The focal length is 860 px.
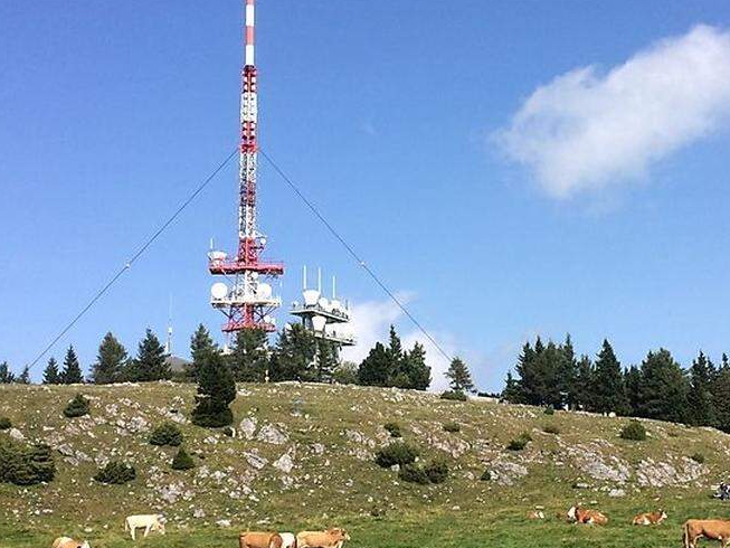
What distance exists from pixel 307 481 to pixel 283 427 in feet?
30.6

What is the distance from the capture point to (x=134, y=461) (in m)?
61.6

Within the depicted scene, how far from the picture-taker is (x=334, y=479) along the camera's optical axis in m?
62.9

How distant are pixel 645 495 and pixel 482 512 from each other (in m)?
17.1

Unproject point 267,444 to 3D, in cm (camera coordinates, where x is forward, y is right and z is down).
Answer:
(6729, -723, 1303)

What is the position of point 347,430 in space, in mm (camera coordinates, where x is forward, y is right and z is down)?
(71983, -1349, 12907)

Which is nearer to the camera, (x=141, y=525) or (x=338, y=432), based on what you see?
(x=141, y=525)

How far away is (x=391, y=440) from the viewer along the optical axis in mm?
71795

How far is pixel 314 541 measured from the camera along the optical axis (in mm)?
36103

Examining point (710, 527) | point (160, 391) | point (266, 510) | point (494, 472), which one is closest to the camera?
point (710, 527)

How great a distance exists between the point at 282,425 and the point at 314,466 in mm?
7539

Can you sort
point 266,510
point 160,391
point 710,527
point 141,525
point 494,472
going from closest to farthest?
point 710,527
point 141,525
point 266,510
point 494,472
point 160,391

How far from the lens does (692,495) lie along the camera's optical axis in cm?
6340

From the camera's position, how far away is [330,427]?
237 ft

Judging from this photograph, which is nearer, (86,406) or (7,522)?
(7,522)

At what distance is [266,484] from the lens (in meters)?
60.5

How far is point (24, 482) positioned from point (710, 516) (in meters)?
41.3

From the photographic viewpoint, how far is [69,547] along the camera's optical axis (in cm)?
3528

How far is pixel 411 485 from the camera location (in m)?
63.3

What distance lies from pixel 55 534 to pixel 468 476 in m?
30.6

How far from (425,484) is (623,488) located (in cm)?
1613

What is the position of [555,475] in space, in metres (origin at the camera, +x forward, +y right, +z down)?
(68.31, 15.32, 16.35)

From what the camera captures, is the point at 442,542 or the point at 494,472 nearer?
the point at 442,542
